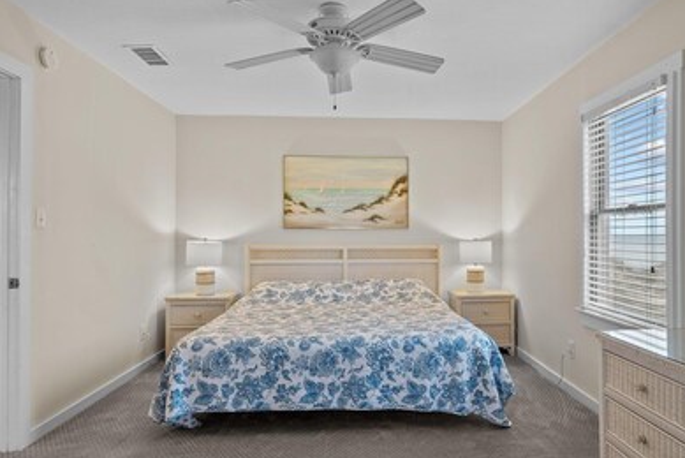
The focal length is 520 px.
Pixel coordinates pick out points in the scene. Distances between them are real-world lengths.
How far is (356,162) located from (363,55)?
2480 mm

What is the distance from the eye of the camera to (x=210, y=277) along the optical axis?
17.7ft

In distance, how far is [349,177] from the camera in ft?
18.3

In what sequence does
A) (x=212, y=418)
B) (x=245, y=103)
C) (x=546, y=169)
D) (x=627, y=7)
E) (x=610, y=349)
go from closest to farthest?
(x=610, y=349) → (x=627, y=7) → (x=212, y=418) → (x=546, y=169) → (x=245, y=103)

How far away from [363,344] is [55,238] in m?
2.08

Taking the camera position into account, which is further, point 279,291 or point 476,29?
point 279,291

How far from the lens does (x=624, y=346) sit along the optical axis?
2.09 meters

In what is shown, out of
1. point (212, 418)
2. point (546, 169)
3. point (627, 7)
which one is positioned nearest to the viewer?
point (627, 7)

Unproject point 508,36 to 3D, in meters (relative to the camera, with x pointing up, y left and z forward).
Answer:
(1.24, -1.07, 3.26)

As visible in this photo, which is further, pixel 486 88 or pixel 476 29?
pixel 486 88

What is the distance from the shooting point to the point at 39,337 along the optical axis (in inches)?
130

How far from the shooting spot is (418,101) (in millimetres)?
4864

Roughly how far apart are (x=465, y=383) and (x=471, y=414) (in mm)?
323

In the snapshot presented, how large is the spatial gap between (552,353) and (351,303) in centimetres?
183

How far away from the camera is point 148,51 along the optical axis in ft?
12.3

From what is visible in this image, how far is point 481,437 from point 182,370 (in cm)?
191

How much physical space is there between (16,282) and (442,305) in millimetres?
3092

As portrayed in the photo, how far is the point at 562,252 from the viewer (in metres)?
3.93

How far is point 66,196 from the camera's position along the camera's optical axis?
11.8ft

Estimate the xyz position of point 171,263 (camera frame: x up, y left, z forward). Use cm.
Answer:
(-36, 174, 554)

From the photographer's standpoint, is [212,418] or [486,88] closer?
[212,418]

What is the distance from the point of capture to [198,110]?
17.8 ft

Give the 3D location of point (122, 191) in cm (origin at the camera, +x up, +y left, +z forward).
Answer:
(31, 178, 444)
